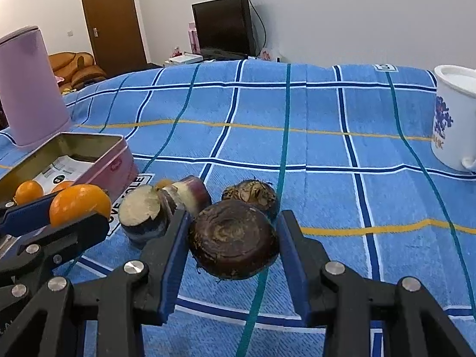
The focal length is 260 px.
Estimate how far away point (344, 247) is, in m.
0.171
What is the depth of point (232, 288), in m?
0.160
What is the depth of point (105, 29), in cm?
365.6
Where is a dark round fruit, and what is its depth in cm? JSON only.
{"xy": [234, 238], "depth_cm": 10.7}
